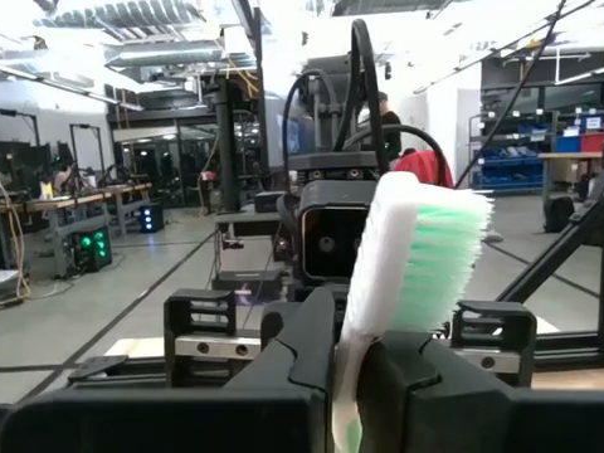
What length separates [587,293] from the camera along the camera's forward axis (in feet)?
9.644

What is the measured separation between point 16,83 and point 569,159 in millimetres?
6733

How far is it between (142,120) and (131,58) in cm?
78.9

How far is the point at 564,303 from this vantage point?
109.91 inches

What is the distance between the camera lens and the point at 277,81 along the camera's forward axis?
1.128 m

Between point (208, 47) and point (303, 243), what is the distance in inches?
216.05

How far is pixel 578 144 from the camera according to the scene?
4.907 meters

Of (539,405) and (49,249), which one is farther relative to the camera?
(49,249)

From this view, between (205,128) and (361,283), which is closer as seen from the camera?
(361,283)

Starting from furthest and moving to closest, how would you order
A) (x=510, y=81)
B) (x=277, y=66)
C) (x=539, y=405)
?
(x=510, y=81), (x=277, y=66), (x=539, y=405)

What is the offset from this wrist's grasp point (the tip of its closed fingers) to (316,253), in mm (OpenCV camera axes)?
(-1, -6, 107)

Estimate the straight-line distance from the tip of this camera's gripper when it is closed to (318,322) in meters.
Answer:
0.028

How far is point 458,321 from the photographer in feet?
0.684

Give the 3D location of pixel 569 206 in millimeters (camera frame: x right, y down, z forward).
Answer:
(3080, -224, 4690)

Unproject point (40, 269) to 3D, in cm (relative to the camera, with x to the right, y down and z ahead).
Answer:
(-260.7, 43.4, 400.7)

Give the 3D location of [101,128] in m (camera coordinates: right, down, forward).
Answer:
(-2.668, -1.295, 5.375)

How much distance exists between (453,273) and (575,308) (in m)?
3.239

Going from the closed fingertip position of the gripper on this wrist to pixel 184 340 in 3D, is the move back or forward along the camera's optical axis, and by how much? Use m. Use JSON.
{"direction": "forward", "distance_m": 0.103}

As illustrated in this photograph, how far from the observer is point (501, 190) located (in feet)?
19.577

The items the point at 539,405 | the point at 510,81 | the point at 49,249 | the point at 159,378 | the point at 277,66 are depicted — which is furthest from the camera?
the point at 510,81

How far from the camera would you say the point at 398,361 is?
67 millimetres

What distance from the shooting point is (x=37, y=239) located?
413.0 centimetres

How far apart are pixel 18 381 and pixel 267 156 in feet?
6.980

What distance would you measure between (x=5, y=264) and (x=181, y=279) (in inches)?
67.71

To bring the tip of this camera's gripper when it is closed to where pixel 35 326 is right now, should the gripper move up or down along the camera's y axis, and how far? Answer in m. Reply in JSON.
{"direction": "down", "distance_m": 0.711}

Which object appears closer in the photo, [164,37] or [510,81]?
[164,37]

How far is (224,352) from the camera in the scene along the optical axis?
210 millimetres
